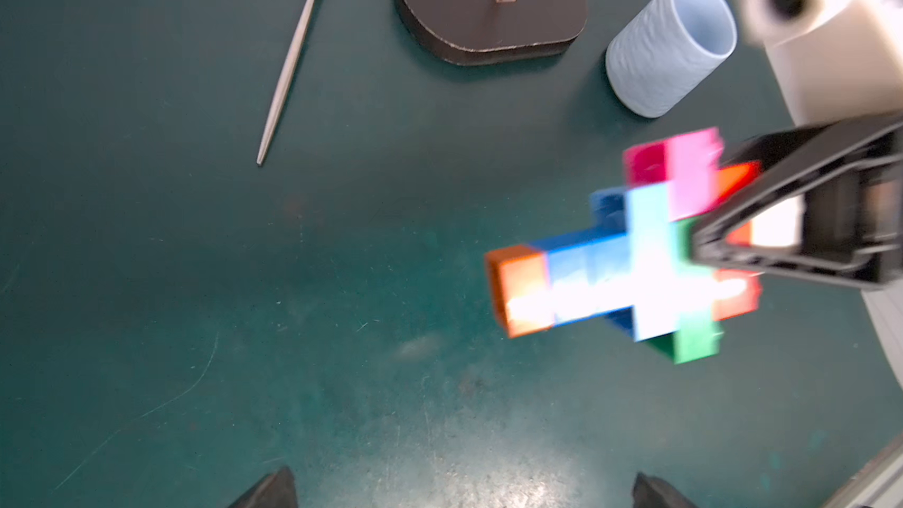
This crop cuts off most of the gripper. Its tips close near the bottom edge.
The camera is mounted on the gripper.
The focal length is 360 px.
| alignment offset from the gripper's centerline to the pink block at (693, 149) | right: 0.086 m, then up: 0.075 m |
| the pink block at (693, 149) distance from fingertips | 0.139 m |
